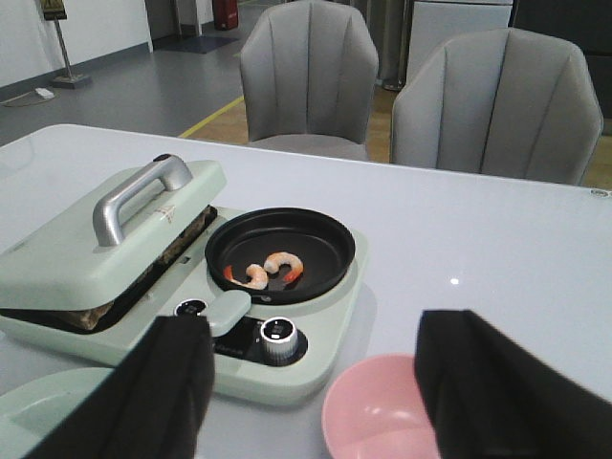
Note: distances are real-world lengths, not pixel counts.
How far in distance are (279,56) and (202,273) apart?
4.373 feet

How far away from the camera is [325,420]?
0.35 m

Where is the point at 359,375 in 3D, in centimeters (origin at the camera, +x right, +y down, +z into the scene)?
(4.6, 12.9, 38.9)

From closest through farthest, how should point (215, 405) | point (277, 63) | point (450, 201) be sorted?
point (215, 405), point (450, 201), point (277, 63)

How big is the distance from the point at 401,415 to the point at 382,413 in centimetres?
1.8

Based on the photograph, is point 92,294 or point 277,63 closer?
point 92,294

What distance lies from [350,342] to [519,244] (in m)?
0.31

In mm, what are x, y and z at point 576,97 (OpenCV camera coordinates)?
(607, -270, 1058)

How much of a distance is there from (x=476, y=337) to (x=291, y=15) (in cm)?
173.8

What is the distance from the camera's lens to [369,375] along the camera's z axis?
394mm

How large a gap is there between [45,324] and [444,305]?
41.5 centimetres

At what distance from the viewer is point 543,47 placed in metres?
1.13

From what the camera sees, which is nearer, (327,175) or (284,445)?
(284,445)

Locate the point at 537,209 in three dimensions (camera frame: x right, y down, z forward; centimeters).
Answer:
(36.0, -1.3, 72.8)

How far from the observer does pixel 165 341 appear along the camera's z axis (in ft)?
0.31

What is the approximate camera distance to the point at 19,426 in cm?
40.8

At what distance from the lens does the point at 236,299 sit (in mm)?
413

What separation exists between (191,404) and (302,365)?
1.044ft

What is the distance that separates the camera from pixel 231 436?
40.4 cm

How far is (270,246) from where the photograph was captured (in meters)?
0.55

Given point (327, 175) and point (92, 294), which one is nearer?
point (92, 294)

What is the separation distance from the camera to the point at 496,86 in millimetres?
1194

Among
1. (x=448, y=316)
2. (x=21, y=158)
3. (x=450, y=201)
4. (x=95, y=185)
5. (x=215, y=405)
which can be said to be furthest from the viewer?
(x=21, y=158)
